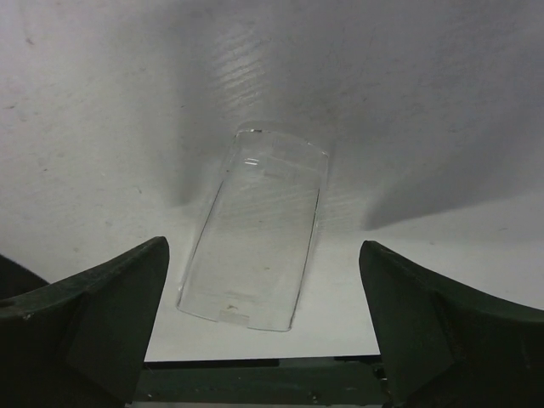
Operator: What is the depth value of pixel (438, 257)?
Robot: 16.6 centimeters
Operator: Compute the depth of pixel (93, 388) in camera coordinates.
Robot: 8.4 centimeters
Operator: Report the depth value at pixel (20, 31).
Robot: 10.6 centimeters
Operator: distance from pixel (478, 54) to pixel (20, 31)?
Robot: 14.0 centimeters
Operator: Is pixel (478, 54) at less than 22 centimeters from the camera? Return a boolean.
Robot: true
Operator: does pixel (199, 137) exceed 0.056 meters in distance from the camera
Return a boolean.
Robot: true
